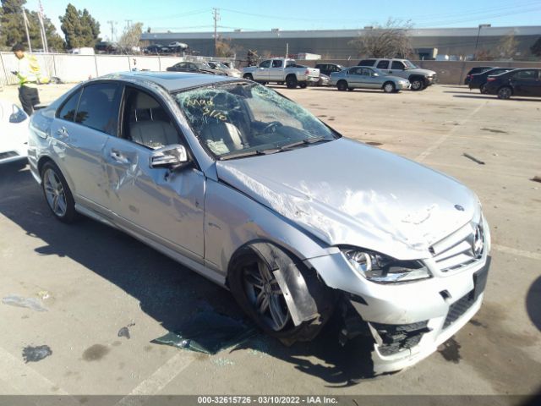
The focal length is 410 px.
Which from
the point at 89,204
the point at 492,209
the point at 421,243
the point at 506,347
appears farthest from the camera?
the point at 492,209

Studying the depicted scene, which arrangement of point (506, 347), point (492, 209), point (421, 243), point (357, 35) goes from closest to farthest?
point (421, 243) < point (506, 347) < point (492, 209) < point (357, 35)

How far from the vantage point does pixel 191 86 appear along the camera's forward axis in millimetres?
3508

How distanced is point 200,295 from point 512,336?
232cm

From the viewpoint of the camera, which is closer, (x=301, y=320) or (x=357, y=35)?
(x=301, y=320)

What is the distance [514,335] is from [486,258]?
726 mm

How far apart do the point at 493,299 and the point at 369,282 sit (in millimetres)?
1719

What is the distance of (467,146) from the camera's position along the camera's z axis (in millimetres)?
9062

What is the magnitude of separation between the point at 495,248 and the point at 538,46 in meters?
67.3

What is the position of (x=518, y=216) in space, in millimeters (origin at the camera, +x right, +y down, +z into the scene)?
(3037, 171, 4969)

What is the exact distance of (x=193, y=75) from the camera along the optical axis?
13.0ft

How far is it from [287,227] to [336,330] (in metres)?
0.84

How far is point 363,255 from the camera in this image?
226cm

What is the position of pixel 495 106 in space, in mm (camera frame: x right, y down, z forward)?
(9791, -4207, 17641)

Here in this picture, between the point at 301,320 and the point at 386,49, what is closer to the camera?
the point at 301,320

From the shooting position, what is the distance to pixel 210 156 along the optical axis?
291 centimetres

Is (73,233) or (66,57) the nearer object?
(73,233)

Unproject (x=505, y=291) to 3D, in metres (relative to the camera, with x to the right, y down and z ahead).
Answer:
(1.97, 0.74, 3.40)

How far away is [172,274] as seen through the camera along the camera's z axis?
3611mm

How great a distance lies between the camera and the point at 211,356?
266cm

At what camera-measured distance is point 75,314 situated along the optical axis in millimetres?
3066

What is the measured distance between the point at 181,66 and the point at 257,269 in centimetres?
2561

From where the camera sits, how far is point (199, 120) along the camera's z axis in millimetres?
3191
